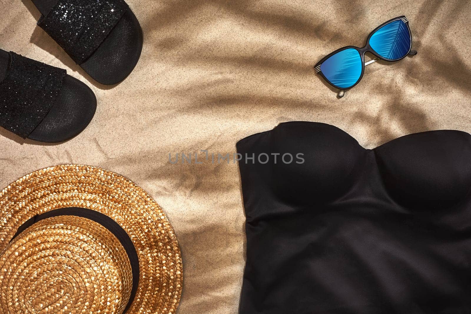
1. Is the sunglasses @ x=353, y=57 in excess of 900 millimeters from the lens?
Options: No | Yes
No
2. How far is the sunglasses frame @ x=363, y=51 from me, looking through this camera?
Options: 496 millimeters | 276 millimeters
496 millimeters
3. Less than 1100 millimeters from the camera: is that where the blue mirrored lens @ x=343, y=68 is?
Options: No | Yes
Yes
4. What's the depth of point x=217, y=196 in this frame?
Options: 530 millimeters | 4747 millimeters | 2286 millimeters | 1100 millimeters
530 millimeters
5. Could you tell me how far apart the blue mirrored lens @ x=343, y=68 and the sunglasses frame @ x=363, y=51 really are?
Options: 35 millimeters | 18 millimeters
35 millimeters
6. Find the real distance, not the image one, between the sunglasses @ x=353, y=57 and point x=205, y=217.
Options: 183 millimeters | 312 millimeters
312 millimeters
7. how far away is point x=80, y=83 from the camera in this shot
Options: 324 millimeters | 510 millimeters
510 millimeters
